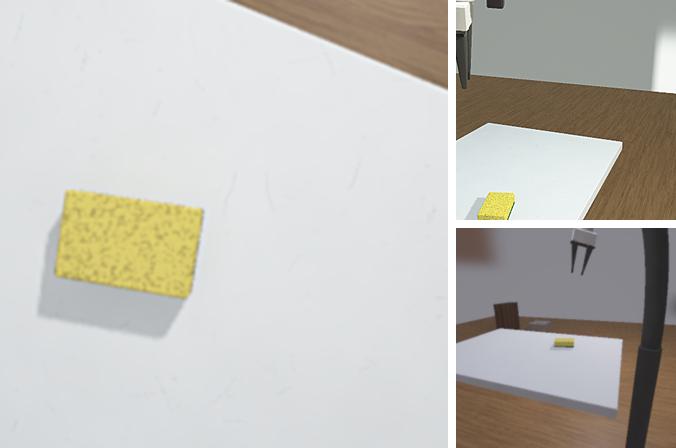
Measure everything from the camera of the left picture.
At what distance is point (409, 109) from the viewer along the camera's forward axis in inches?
17.22

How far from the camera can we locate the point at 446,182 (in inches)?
17.25

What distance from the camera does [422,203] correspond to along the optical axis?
439 mm

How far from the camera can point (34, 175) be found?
44.6 centimetres

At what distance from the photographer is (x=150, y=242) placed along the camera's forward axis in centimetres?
41.8

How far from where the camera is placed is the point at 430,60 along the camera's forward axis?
1.202 metres

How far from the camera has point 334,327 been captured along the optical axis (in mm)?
443
